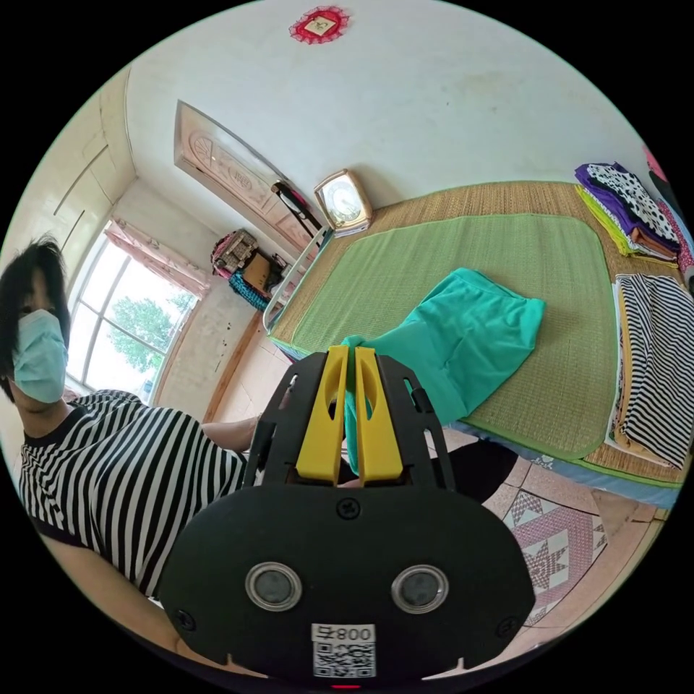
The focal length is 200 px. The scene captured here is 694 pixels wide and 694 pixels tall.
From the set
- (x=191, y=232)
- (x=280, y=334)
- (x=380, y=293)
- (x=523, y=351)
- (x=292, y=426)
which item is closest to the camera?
(x=292, y=426)

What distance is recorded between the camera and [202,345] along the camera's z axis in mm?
2650

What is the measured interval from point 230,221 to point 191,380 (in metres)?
2.380

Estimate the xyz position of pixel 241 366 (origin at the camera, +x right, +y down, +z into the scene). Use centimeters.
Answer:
(-167.8, 22.8, 298.7)

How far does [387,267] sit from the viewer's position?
806 mm

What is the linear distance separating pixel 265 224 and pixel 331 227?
1.164 m

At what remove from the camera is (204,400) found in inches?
110.47

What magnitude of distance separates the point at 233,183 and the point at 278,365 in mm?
1997

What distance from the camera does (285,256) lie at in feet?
7.601

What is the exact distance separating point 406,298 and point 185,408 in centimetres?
354.8

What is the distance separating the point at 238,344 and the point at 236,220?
6.108 ft

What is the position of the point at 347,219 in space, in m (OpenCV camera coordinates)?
(0.009, -0.887, 1.196)

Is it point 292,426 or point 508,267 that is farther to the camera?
point 508,267

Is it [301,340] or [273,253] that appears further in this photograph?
[273,253]

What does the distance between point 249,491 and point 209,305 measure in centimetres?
331.3

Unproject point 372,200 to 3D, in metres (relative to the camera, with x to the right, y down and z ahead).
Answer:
(0.169, -0.958, 1.075)

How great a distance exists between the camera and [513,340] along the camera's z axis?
1.231 ft

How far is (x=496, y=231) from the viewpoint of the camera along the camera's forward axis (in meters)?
0.518

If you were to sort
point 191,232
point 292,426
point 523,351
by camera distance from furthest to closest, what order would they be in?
1. point 191,232
2. point 523,351
3. point 292,426

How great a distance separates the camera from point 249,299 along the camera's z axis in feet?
9.003

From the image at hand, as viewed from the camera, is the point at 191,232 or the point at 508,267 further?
the point at 191,232

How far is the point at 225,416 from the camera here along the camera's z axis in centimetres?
264.7

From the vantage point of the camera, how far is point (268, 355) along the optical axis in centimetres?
248.8
